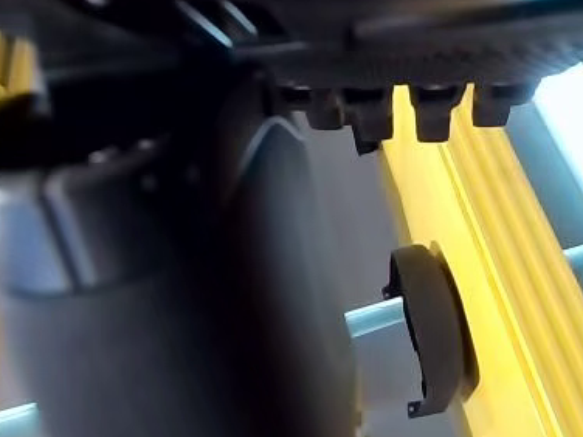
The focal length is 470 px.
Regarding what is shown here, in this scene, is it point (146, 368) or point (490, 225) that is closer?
point (146, 368)

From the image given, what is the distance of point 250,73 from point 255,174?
1.4 cm

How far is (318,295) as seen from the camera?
0.068 m

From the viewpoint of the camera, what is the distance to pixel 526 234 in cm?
27.7

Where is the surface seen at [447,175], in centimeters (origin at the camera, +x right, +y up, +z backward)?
(10.5, 2.8, -30.2)

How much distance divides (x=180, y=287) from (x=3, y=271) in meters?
0.019

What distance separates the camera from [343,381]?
79 millimetres

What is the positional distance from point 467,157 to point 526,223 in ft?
0.190

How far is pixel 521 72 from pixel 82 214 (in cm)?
6.4

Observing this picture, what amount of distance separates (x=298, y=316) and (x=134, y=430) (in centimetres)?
2.4

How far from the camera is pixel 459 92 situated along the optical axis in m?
0.108

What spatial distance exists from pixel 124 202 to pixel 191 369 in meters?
0.022

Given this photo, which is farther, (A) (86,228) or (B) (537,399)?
(B) (537,399)

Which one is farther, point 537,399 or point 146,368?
point 537,399

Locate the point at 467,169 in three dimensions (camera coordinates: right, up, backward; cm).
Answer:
(11.8, 3.2, -29.8)

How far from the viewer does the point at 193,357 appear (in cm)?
5.8

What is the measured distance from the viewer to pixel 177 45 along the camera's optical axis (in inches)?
2.34

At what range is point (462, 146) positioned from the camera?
303 millimetres

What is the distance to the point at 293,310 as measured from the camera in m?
0.063

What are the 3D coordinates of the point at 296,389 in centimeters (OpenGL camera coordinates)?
(0.1, -2.3, -6.6)

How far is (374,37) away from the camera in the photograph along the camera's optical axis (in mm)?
58
